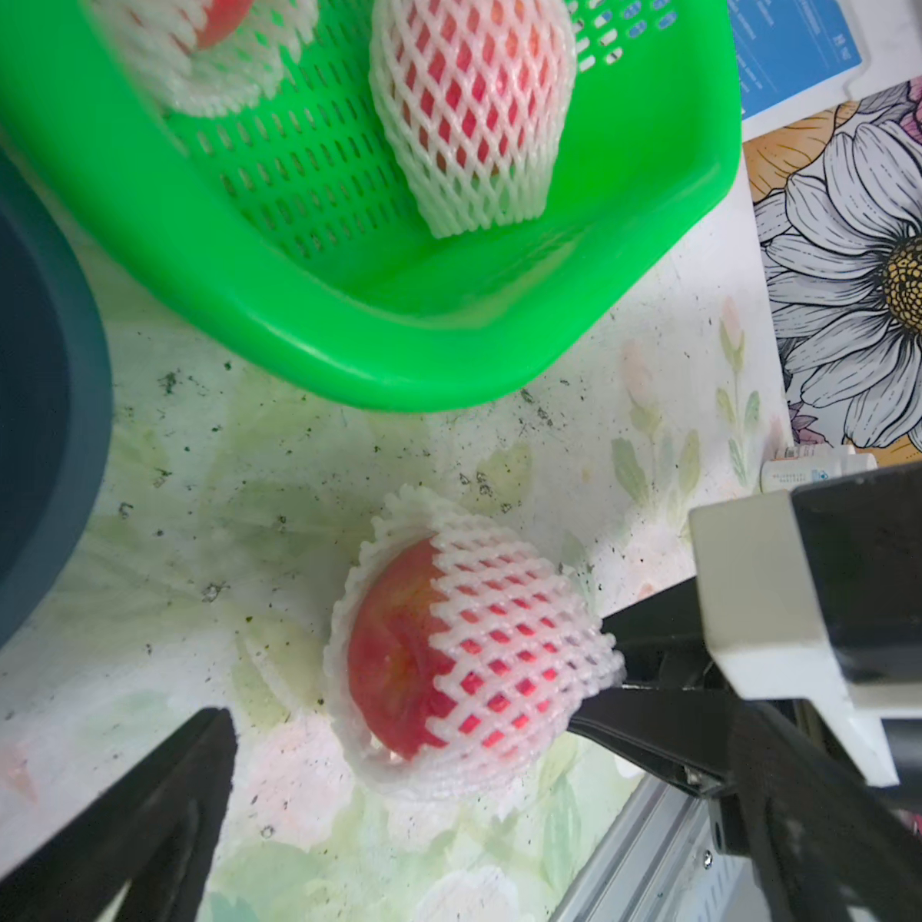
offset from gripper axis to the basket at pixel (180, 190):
Shift 4 centimeters left and 9 centimeters up.
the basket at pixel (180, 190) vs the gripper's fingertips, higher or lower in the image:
Higher.
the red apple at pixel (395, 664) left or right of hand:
Left.
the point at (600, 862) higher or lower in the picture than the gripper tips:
Lower.
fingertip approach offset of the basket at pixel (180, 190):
1 centimeter.
